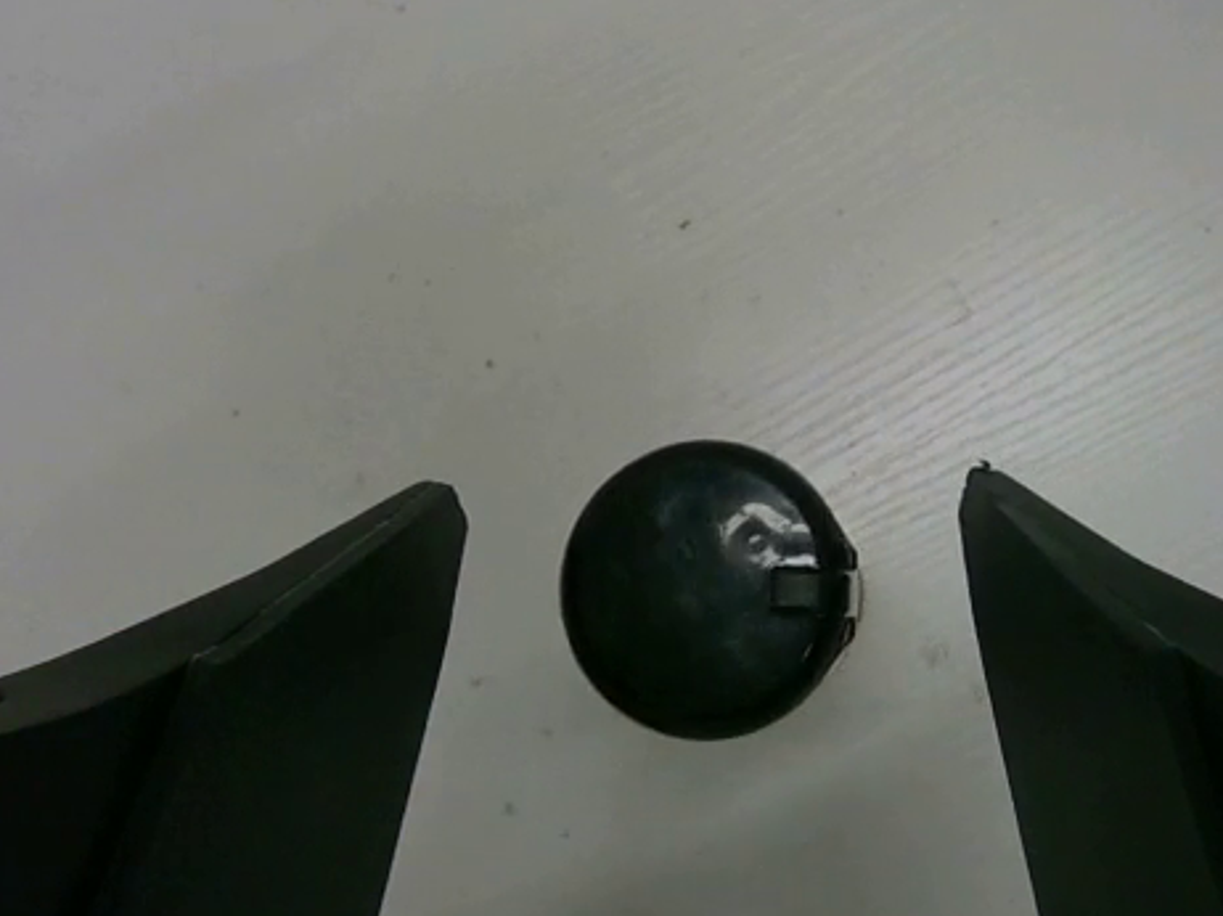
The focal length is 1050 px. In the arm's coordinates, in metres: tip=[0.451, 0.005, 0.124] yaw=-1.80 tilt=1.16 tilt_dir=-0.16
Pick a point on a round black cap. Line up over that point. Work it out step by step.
Round black cap: pixel (700, 589)
Spot straight below the gripper: (708, 501)
Error right in the image ≈ -0.001 m
Error up in the image ≈ -0.013 m
Image right, in the arm's axes = (cos(yaw), sin(yaw)) = (cos(-1.80), sin(-1.80)) = (-0.227, -0.974)
Image up, in the arm's axes = (-sin(yaw), cos(yaw)) = (0.974, -0.227)
Move = error right × image right + error up × image up = -0.001 × (-0.227, -0.974) + (-0.013) × (0.974, -0.227) = (-0.012, 0.004) m
New position = tip + move = (0.451, 0.005) + (-0.012, 0.004) = (0.439, 0.009) m
Length of the move = √((-0.012)² + 0.004²) = 0.013 m
Lined up to begin with (within 0.02 m)? 0.013 < 0.02, so yes
